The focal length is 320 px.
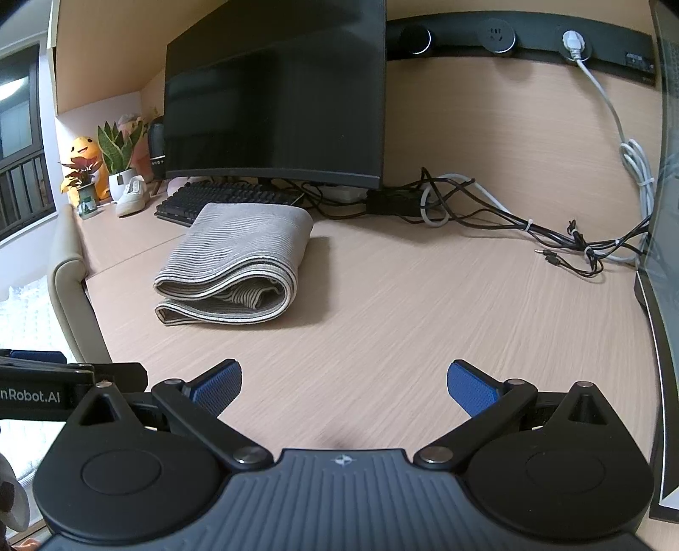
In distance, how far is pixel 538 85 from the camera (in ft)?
1.111

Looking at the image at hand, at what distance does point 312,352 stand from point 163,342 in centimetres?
15.4

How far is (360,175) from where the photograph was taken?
1.241ft

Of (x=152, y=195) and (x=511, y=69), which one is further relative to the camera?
(x=152, y=195)

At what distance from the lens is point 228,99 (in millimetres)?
481

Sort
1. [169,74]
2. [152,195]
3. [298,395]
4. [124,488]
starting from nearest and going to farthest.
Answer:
[124,488] → [298,395] → [169,74] → [152,195]

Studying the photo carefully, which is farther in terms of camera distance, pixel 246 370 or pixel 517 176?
pixel 517 176

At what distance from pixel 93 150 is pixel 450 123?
152.3 centimetres

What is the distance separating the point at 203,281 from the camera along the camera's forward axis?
279 millimetres

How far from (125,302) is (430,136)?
0.544 metres

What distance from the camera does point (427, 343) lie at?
261 mm

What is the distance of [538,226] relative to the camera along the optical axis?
0.414m

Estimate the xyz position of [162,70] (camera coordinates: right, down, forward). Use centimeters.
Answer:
(-84.2, -100.6, 101.4)

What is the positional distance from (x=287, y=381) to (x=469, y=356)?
0.481 feet

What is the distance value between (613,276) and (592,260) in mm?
43

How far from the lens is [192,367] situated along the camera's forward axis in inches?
9.65

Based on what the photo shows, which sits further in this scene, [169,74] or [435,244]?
[169,74]

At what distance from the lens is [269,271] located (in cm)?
26.3

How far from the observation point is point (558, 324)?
265 mm

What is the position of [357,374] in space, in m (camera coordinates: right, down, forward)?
(0.008, 0.064, 0.236)

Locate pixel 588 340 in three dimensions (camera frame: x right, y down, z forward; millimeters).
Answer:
(233, 49, 238)

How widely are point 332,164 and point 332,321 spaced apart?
223 mm

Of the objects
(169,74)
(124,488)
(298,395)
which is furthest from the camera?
(169,74)
